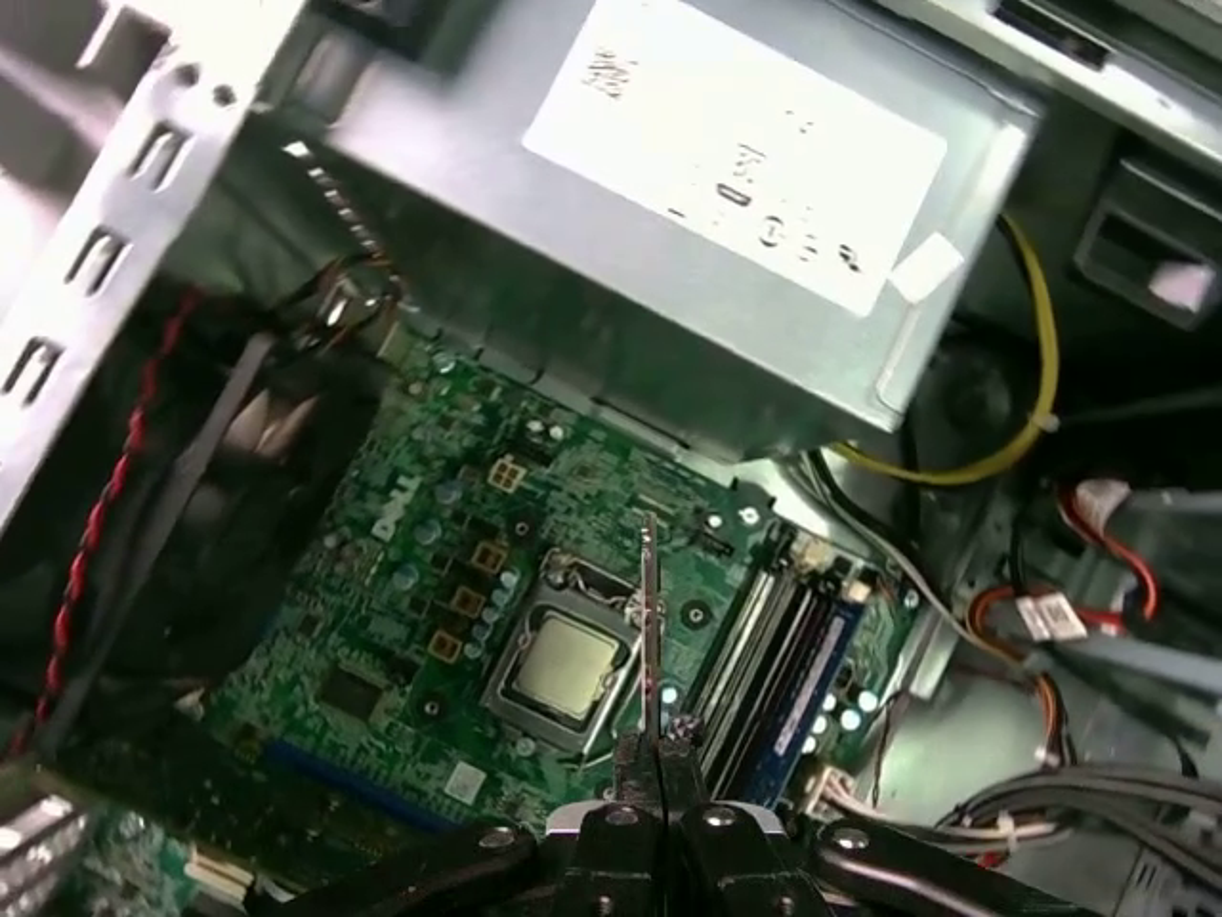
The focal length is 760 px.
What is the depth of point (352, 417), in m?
0.23
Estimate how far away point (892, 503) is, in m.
0.31
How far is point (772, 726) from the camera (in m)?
0.28
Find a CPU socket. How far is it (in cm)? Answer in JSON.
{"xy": [566, 667], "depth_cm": 28.3}
